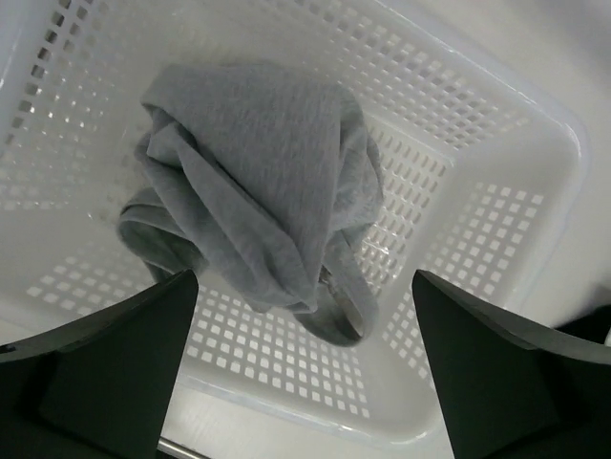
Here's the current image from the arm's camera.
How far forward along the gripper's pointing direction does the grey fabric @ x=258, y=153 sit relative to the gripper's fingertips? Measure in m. 0.100 m.
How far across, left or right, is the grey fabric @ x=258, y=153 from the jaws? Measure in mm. Left 28 mm.
